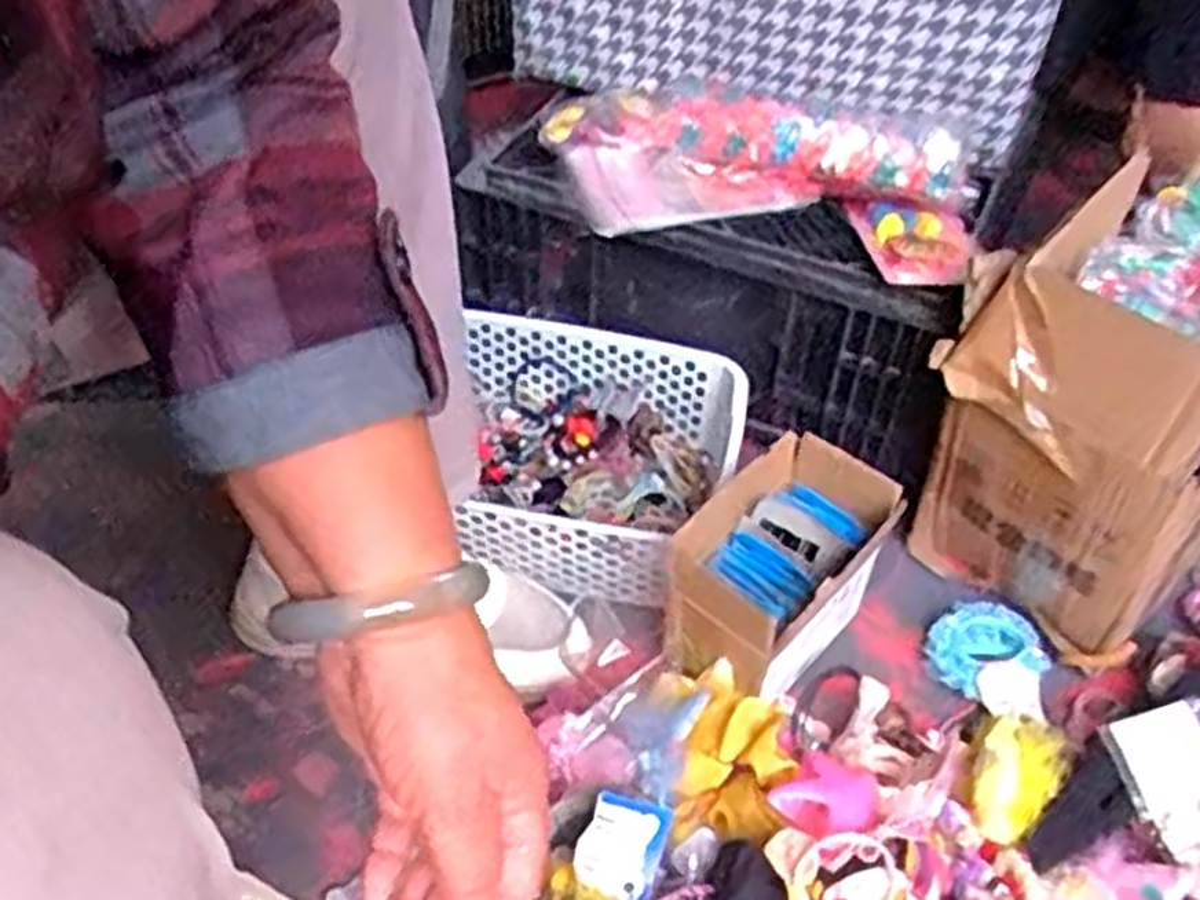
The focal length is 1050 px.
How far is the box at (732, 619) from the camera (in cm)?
67.8
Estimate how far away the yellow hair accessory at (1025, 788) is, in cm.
63.1
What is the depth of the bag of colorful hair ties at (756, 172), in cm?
78.2
